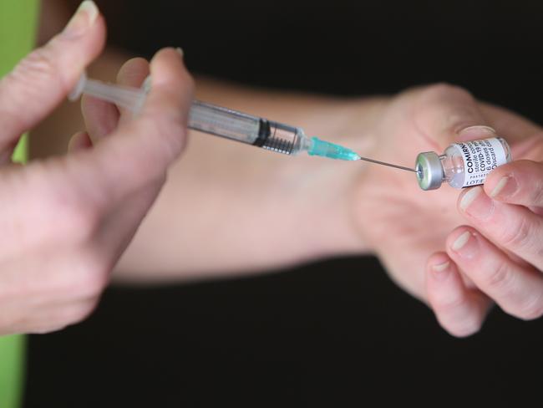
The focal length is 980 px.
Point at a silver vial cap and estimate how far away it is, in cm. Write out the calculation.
Pixel: (428, 170)
Edge pixels: (426, 151), (431, 189)
Size in the image = √((431 - 426)² + (189 - 151)²) = 38 px
Real size ≈ 1.3 cm
Depth = focal length × real size / size in the image = 980 × 1.3 / 38 = 33.5 cm
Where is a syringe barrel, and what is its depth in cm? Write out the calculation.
Pixel: (246, 128)
Edge pixels: (190, 113), (303, 144)
Size in the image = √((303 - 190)² + (144 - 113)²) = 117 px
Real size ≈ 4.3 cm
Depth = focal length × real size / size in the image = 980 × 4.3 / 117 = 36.0 cm
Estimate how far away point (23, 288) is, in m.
0.296
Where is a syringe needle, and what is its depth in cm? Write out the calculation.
Pixel: (388, 164)
Edge pixels: (359, 156), (417, 171)
Size in the image = √((417 - 359)² + (171 - 156)²) = 60 px
Real size ≈ 2.3 cm
Depth = focal length × real size / size in the image = 980 × 2.3 / 60 = 37.6 cm
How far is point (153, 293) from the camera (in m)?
0.554
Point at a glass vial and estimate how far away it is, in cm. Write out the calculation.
Pixel: (462, 163)
Edge pixels: (417, 175), (510, 150)
Size in the image = √((510 - 417)² + (175 - 150)²) = 96 px
Real size ≈ 3.3 cm
Depth = focal length × real size / size in the image = 980 × 3.3 / 96 = 33.7 cm
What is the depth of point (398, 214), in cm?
41.0
